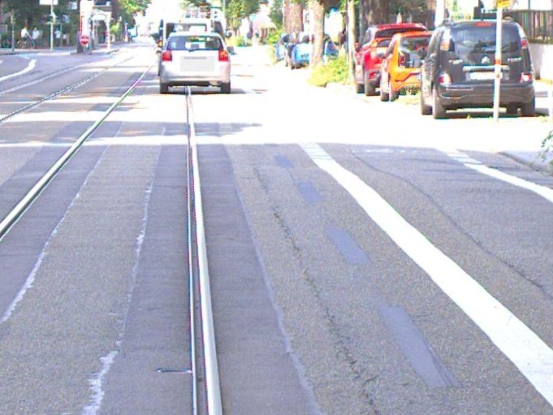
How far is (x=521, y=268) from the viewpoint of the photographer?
62.7 feet

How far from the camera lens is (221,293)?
56.8 feet

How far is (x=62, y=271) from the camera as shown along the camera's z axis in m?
18.6

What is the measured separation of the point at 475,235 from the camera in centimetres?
2211

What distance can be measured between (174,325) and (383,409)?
3348 millimetres

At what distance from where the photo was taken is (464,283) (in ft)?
58.0

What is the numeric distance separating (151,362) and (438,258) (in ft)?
21.5

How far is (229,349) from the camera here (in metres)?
14.2

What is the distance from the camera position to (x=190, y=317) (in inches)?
604

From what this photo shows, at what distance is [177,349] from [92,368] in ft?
2.94

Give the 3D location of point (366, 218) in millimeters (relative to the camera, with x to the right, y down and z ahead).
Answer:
(760, 94, 23590)

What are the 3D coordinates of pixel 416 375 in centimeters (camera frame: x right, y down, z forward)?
(64, 76, 1284)

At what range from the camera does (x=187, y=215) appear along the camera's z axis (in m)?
24.0

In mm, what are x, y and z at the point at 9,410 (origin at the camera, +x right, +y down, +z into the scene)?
(-1112, 841, 11615)

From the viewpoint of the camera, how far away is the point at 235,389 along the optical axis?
12.3 m
